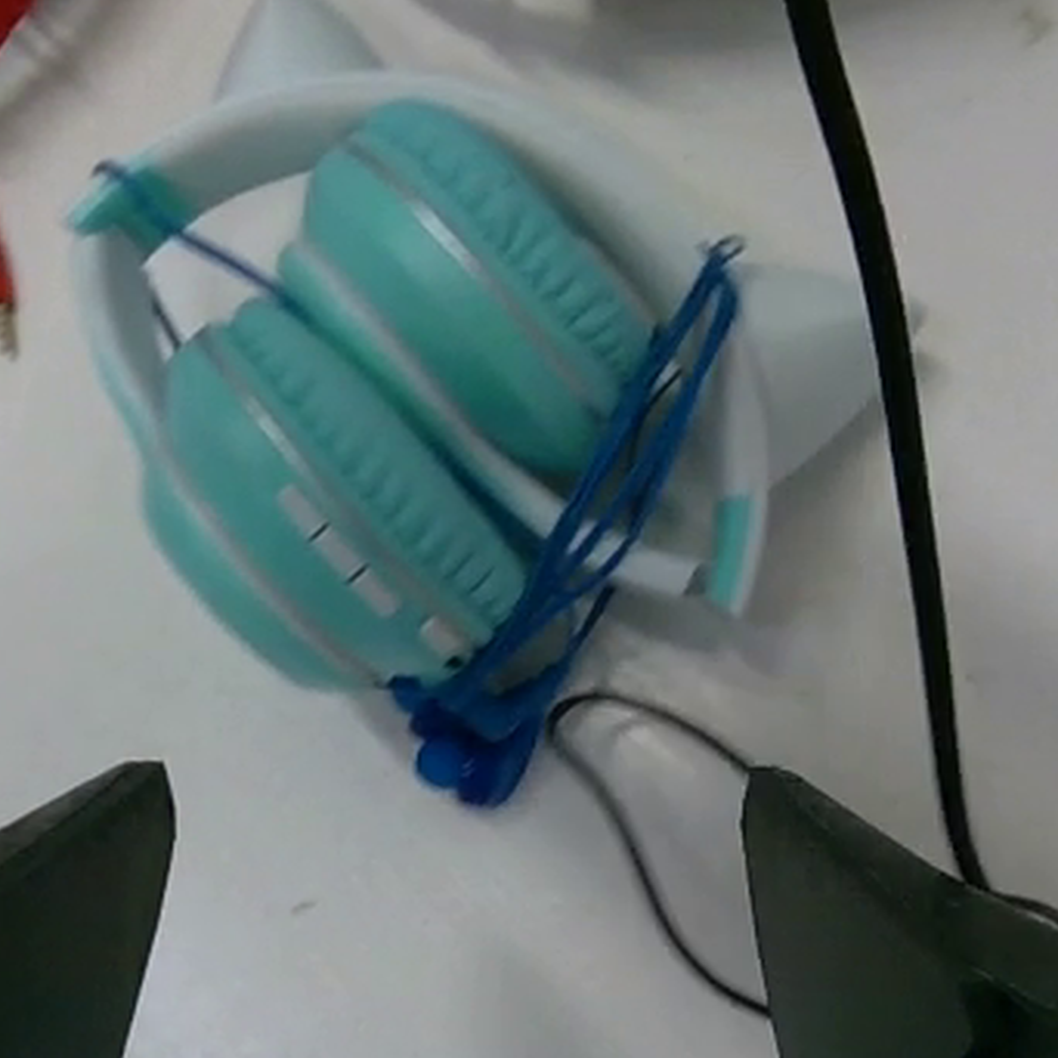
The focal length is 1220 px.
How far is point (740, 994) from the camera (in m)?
0.257
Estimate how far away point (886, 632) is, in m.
0.266
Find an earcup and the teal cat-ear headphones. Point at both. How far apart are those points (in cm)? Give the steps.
Earcup: at (502, 317), depth ≈ 22.7 cm
Teal cat-ear headphones: at (447, 348), depth ≈ 23.0 cm
Offset in the image plane ≈ 1.2 cm
Depth offset = 23.0 − 22.7 = 0.3 cm
Distance = √(offset in the image plane² + depth offset²) = √(1.2² + 0.3²) = 1.2 cm
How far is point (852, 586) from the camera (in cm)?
27.0
